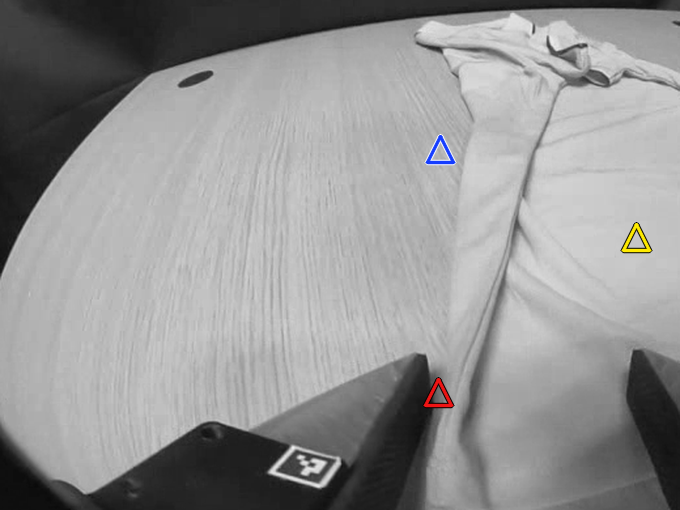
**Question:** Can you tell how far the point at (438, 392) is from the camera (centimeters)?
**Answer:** 15.5 cm

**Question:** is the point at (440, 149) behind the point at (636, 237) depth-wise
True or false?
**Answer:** true

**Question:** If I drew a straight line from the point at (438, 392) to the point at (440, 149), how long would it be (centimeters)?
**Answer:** 19.0 cm

